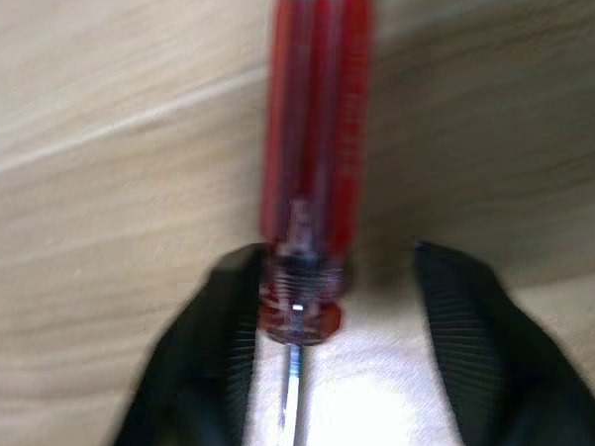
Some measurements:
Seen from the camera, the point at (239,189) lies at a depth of 116 millimetres.
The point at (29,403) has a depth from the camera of 142 millimetres.
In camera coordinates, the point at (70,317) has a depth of 135 millimetres.
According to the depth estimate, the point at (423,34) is 101 millimetres from the camera.
